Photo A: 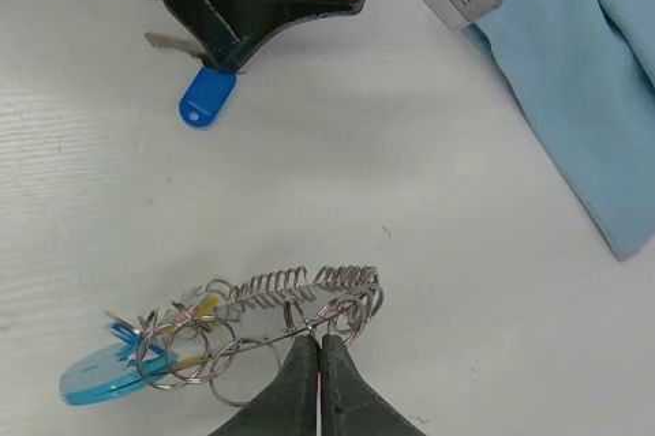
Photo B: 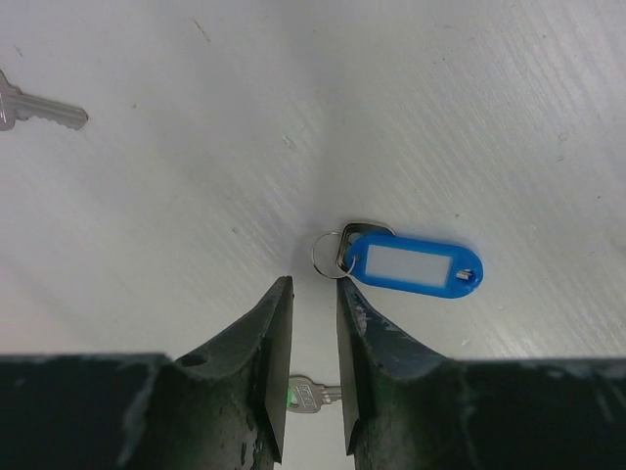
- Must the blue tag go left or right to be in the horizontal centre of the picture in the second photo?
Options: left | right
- left
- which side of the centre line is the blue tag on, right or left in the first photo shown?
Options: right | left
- left
